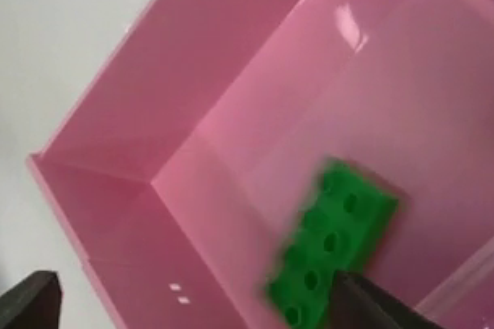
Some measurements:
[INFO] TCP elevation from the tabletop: 0.119 m
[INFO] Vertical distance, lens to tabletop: 0.239 m
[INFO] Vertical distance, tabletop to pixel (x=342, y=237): 0.017 m
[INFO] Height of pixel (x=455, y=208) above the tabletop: 0.000 m
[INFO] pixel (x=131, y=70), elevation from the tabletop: 0.058 m
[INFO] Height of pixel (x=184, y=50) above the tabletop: 0.041 m
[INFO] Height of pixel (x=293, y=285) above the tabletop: 0.016 m
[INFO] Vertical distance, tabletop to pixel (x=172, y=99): 0.028 m
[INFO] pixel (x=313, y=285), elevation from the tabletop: 0.015 m
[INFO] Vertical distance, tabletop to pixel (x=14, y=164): 0.000 m
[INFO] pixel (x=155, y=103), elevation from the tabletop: 0.035 m
